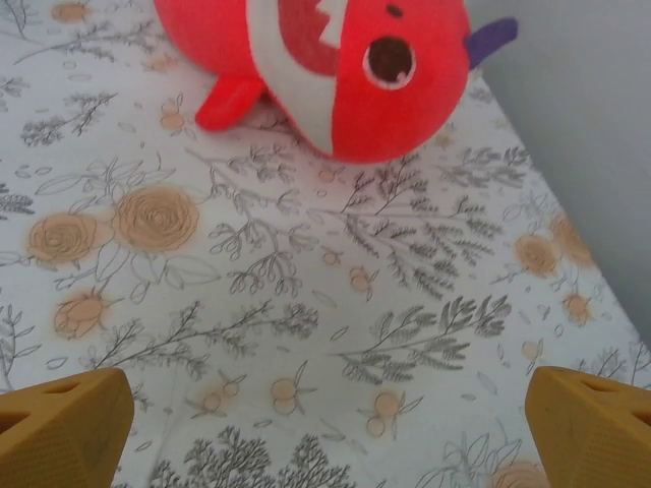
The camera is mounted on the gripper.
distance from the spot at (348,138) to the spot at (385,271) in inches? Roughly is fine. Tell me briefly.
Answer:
roughly 3 inches
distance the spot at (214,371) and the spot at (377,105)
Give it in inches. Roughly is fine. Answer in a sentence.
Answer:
I get 6 inches.
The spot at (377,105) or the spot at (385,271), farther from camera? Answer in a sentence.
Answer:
I'd go with the spot at (385,271).
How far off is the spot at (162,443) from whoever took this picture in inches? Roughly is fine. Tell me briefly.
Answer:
Close to 6 inches.
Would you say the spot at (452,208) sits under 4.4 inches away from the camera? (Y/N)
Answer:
N
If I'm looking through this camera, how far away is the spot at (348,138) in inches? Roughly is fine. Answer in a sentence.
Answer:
That's 8 inches.
